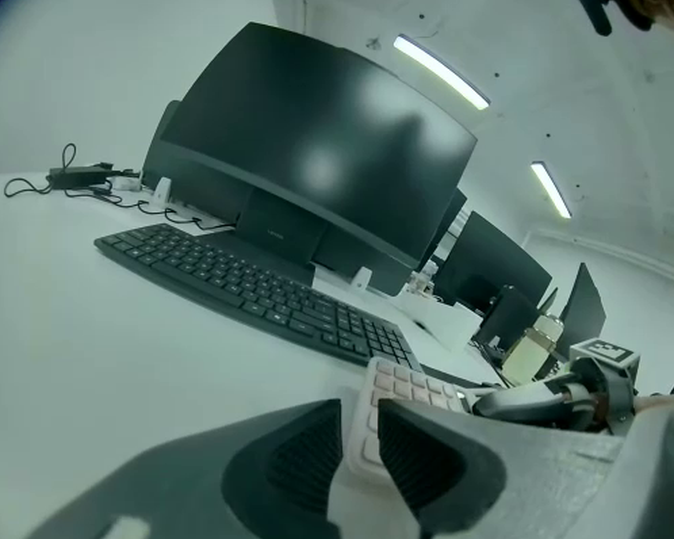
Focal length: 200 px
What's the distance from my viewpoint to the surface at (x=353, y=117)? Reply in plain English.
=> The surface at (x=353, y=117) has a depth from the camera of 12.2 in.
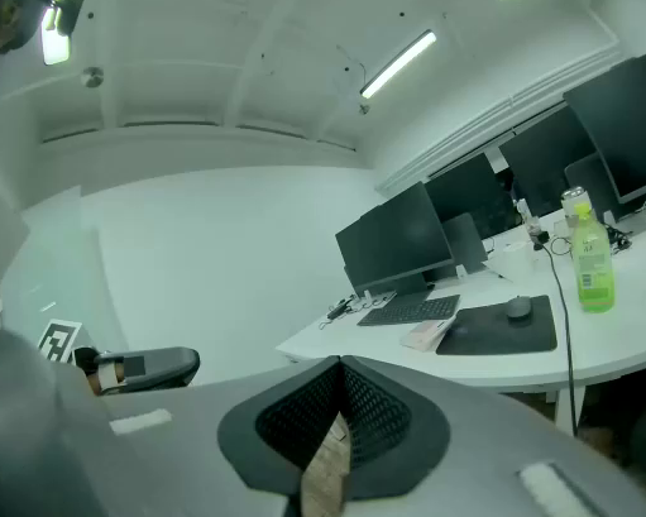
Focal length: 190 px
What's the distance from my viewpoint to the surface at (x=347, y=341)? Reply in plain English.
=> The surface at (x=347, y=341) has a depth from the camera of 26.2 in.
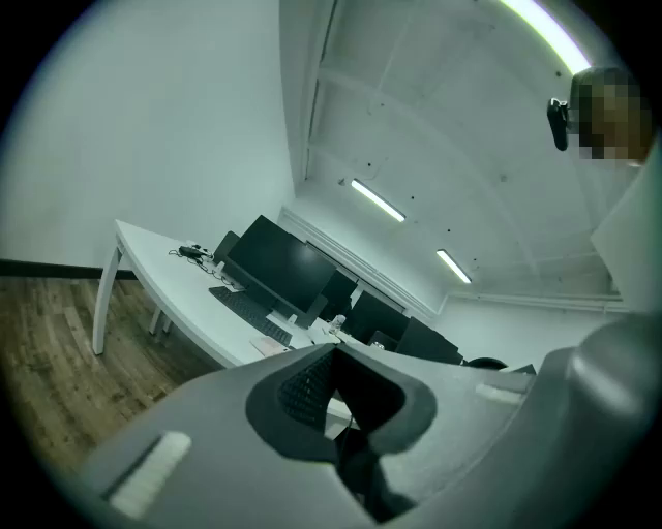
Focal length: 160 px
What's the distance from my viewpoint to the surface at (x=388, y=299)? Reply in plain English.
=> The surface at (x=388, y=299) has a depth from the camera of 142.3 in.
